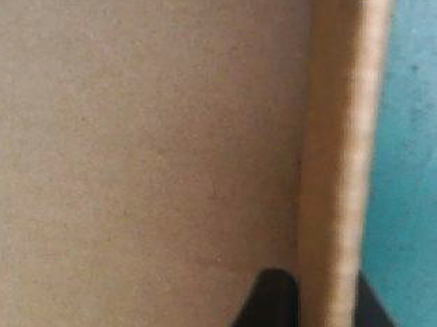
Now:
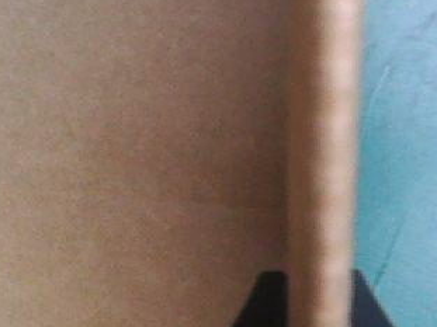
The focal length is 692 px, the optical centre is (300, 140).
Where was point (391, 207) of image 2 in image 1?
out of view
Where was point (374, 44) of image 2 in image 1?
[432, 107]
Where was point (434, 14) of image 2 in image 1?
out of view
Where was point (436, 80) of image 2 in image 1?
out of view
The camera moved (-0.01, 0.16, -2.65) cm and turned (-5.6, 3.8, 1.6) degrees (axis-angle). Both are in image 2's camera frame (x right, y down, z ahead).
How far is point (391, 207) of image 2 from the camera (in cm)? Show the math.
Match in image 1: out of view, so can't triangulate
Depth by eye ≈ 21.4 cm
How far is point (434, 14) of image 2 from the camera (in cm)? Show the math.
Match in image 1: out of view, so can't triangulate
Depth by eye ≈ 20.1 cm
